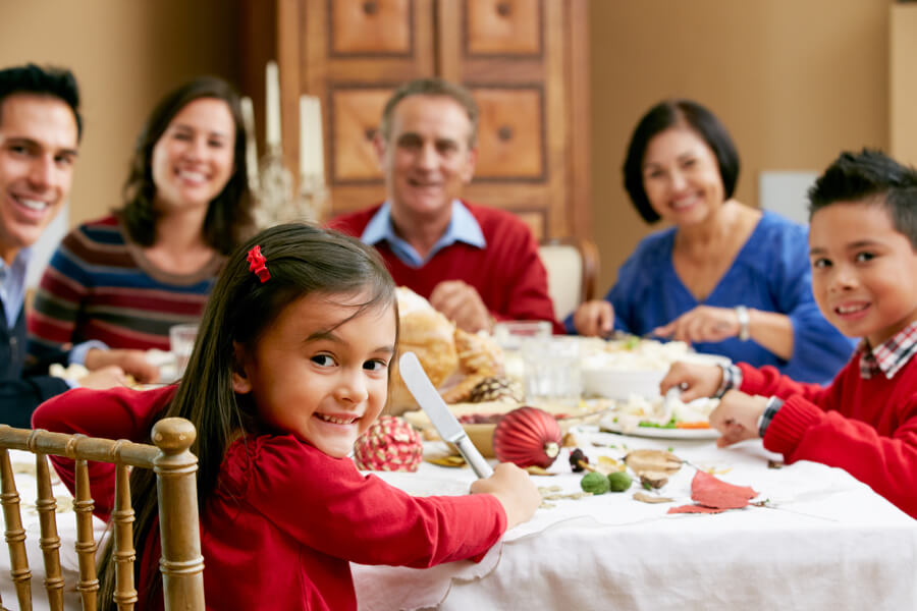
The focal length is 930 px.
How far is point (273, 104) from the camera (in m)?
2.877
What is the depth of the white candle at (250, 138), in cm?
264.9
